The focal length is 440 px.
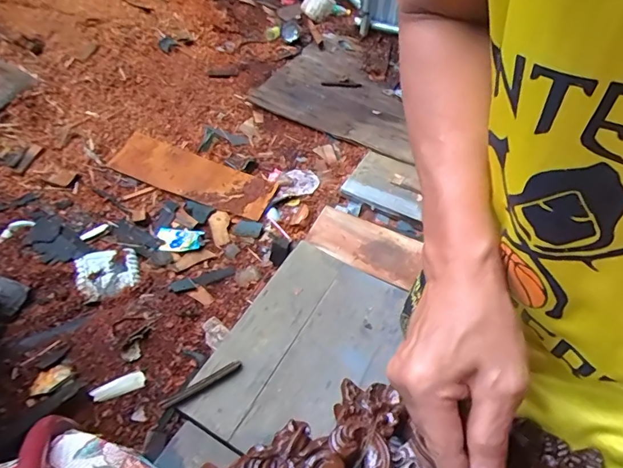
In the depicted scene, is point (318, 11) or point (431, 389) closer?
point (431, 389)

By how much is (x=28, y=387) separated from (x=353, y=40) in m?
2.233

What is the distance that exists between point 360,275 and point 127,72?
56.96 inches

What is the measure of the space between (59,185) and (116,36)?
0.888 metres

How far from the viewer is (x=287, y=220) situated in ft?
5.140

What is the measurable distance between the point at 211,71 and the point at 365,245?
1.200 metres

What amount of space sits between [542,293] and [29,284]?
1.448 metres

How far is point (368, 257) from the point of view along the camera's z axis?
1.403 meters

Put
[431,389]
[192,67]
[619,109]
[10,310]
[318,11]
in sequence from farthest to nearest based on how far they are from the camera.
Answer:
1. [318,11]
2. [192,67]
3. [10,310]
4. [431,389]
5. [619,109]

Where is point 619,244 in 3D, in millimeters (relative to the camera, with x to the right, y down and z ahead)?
(162, 6, 230)

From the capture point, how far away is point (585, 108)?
0.632ft

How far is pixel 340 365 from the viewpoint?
1140 millimetres

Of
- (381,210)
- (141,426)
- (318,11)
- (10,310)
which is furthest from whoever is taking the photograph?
(318,11)

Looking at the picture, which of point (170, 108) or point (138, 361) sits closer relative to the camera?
point (138, 361)

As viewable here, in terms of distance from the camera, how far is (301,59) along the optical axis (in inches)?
86.73

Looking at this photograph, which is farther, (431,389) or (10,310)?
(10,310)

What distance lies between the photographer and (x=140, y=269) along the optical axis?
4.476ft

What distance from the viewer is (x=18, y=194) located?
1.554 meters

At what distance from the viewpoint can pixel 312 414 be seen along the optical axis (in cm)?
103.9

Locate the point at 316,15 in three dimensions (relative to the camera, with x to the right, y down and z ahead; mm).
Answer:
(28, -1265, 2524)

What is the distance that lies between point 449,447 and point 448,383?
39 millimetres

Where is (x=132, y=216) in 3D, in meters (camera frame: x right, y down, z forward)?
(-0.639, -0.062, 1.554)

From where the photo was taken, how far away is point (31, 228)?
1.465 m
